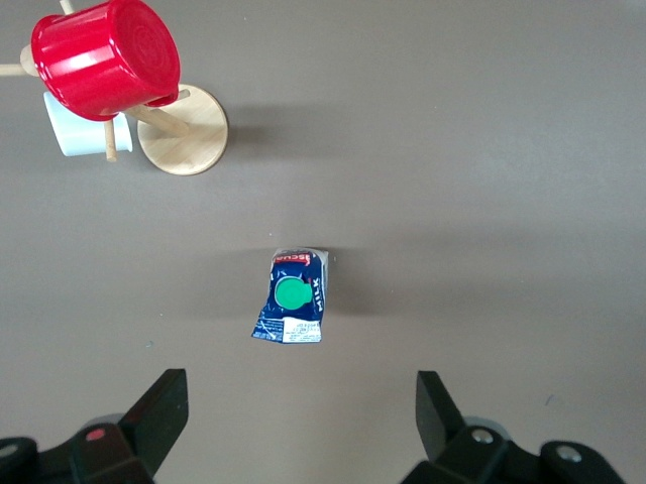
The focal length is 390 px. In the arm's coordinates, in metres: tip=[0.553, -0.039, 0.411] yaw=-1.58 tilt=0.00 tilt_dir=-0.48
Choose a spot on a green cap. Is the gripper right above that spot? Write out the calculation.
Green cap: at (293, 292)
Spot straight below the gripper: (316, 283)
Error right in the image ≈ -0.022 m
Error up in the image ≈ -0.002 m
Image right, in the arm's axes = (cos(yaw), sin(yaw)) = (cos(-1.58), sin(-1.58)) = (-0.009, -1.000)
Image up, in the arm's axes = (-sin(yaw), cos(yaw)) = (1.000, -0.009)
Move = error right × image right + error up × image up = -0.022 × (-0.009, -1.000) + (-0.002) × (1.000, -0.009) = (-0.002, 0.022) m
Target = tip + move = (0.553, -0.039) + (-0.002, 0.022) = (0.551, -0.017) m
Distance to move = √((-0.002)² + 0.022²) = 0.022 m
Lined up (within 0.02 m)? 0.022 ≥ 0.02, so no
